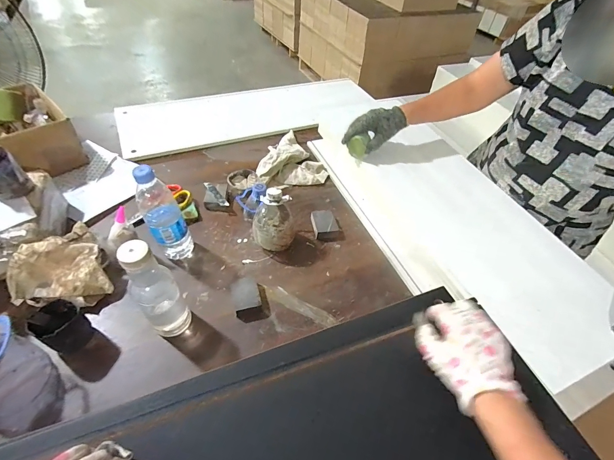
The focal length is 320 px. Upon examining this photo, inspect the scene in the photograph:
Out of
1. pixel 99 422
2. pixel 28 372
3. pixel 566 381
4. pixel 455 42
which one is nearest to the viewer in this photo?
pixel 99 422

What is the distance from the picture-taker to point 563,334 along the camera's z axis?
0.496 metres

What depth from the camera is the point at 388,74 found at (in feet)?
7.542

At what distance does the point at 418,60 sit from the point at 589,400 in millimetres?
2263

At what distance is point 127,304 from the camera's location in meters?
0.578

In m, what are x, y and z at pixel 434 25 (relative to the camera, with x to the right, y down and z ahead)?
(0.828, -1.320, 2.055)

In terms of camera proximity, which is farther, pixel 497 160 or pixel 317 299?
pixel 497 160

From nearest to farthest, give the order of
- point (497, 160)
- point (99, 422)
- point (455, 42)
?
point (99, 422)
point (497, 160)
point (455, 42)

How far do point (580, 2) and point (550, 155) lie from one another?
10.30 inches

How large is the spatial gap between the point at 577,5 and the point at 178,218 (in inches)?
32.10

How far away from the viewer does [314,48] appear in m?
2.466

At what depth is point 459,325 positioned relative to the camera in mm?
349

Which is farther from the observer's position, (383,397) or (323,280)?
(323,280)

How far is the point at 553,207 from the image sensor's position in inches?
26.18

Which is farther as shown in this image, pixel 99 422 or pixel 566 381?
pixel 566 381

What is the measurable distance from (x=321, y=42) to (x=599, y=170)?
2231 millimetres

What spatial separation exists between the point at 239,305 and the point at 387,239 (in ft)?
1.168

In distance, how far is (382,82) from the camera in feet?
7.688

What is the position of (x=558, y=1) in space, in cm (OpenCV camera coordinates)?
(46.9, -42.5, 58.4)

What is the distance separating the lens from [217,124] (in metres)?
0.967

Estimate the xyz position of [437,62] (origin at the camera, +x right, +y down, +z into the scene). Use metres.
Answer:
(0.901, -1.152, 2.178)

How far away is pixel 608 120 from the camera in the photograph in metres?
0.546

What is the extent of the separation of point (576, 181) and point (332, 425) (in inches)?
25.53
